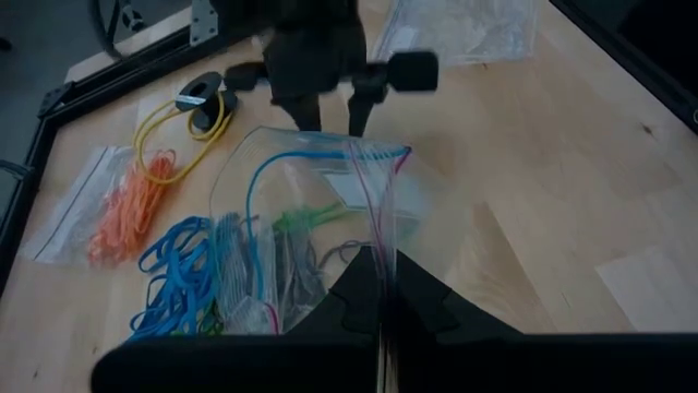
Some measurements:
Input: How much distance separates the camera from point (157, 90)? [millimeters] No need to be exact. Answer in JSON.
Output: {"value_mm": 544}
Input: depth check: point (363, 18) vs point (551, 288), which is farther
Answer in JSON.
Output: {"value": "point (363, 18)"}
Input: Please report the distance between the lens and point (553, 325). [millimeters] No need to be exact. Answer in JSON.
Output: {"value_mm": 235}
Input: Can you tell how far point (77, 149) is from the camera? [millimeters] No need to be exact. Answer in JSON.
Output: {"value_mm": 534}
